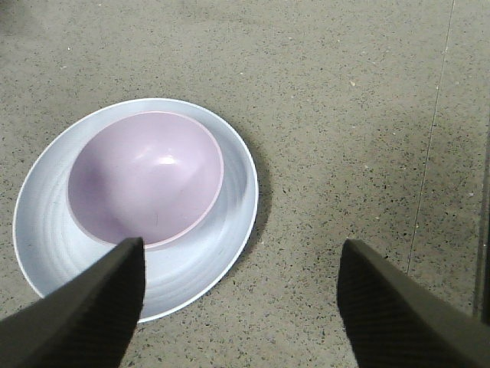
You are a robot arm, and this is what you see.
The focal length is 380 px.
In this picture, how far from the camera is the plate at (x=53, y=251)? Reply in plain English.
=> Maybe 33.9 cm.
Check the distance from my fingertips to the bowl at (x=145, y=179). Reply in plain English.
=> Distance is 27.2 cm.
The plate at (x=53, y=251) — left of the gripper or not? True or false?
=> true
